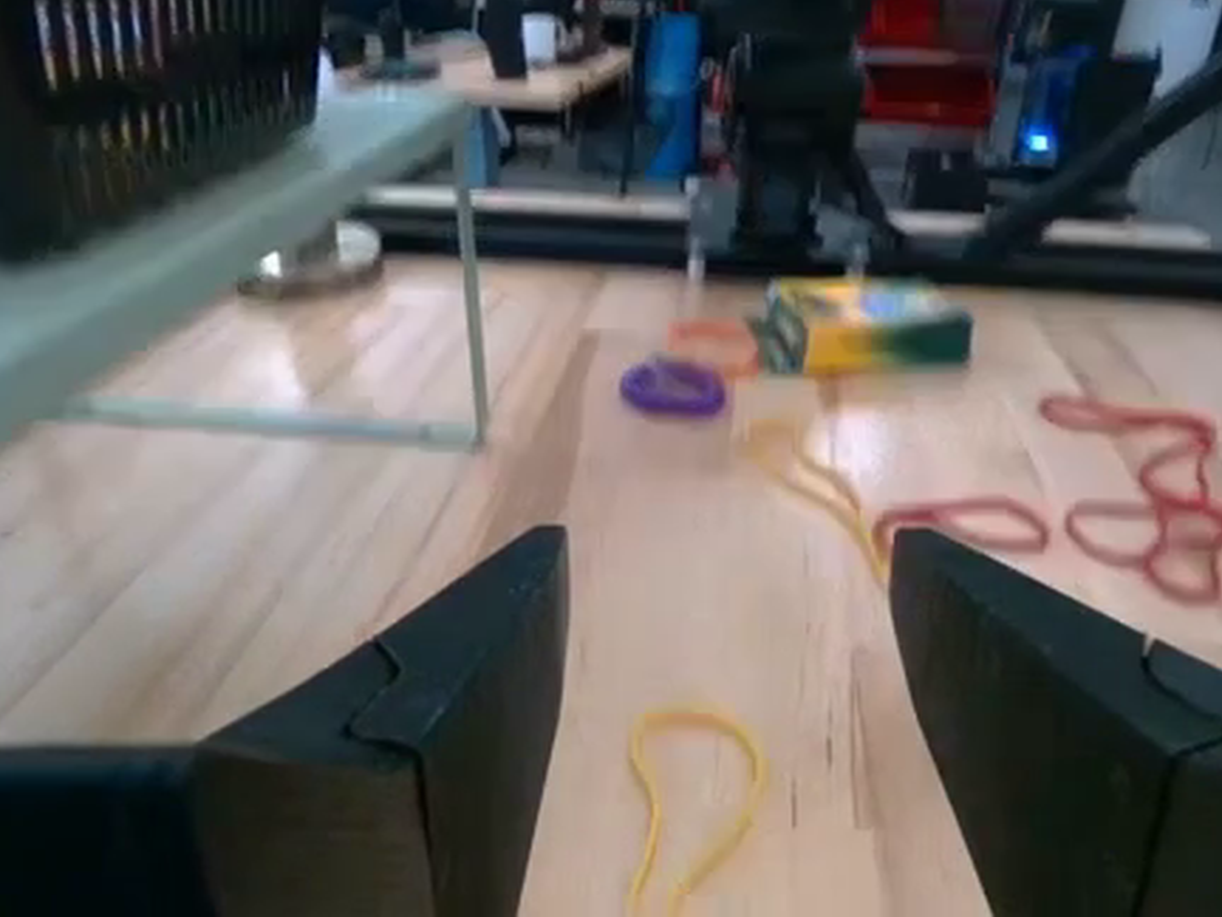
how big is the yellow-and-green crayon box lengthwise
Report lengths in cm.
Approximately 11.2 centimetres.
What's the distance from my viewpoint to the yellow-and-green crayon box in cm?
Maybe 49.2 centimetres.
